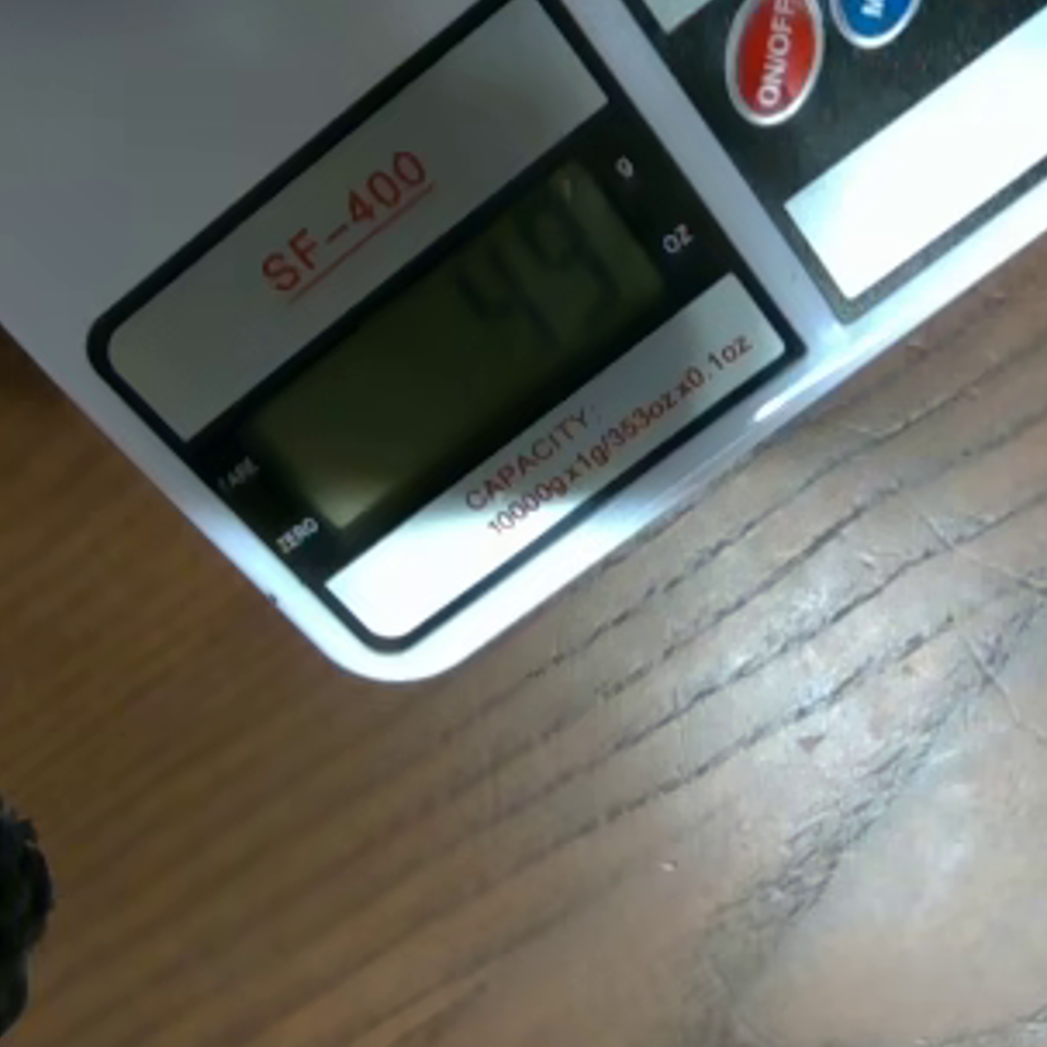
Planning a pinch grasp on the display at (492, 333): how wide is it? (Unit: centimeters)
2.1 centimeters

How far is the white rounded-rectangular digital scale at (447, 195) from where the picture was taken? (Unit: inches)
5.1 inches

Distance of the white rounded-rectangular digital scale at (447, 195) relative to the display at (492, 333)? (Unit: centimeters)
1.7 centimeters

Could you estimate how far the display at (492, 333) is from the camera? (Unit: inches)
5.3 inches

